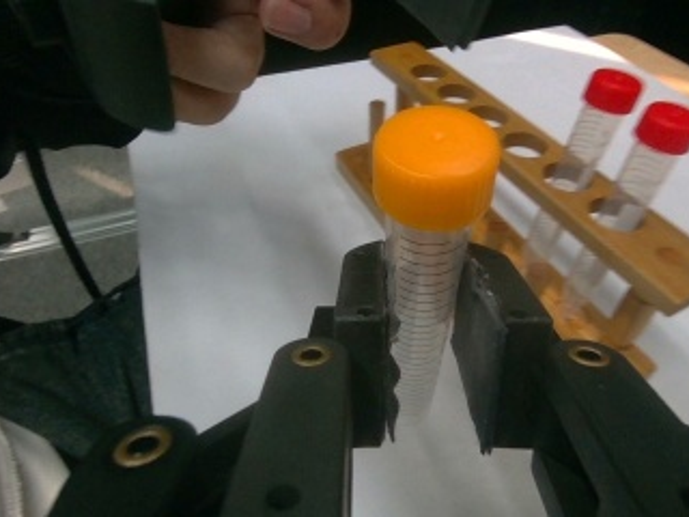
Query: In this picture, how far from the camera is the point at (414, 59)? In cm, please. Roughly is fine. Reply in plain English.
Result: It's about 30 cm away.
Query: Determine whether the point at (48, 248) is positioned at a distance of less than 240 cm from the camera. Answer yes or no.
Result: Yes.
Query: Quick one: depth of the point at (466, 70)? In cm, please. Roughly is fine. Reply in plain English.
Result: 47 cm from the camera.
Query: How far is the point at (356, 306) from me, looking through this camera? In cm, please. Roughly is fine. Reply in plain English.
Result: Around 8 cm.
Query: Of the point at (440, 434) and the point at (242, 186), which one is farther from the camera? Reply in plain English.
Result: The point at (242, 186) is farther.
Query: Report the depth value at the point at (466, 266). In cm, please. Roughly is fine. Reply in plain English.
Result: The point at (466, 266) sits about 9 cm away.
Query: Give the 3D distance separating the point at (242, 186) and the point at (466, 70). In cm, please. Roughly is fine. Reply in plain English.
Result: It comes to 27 cm.
Query: Please compute the straight-line distance between the point at (440, 434) and the point at (356, 306). In cm, please. Roughly is fine. Reply in plain English.
Result: I get 17 cm.
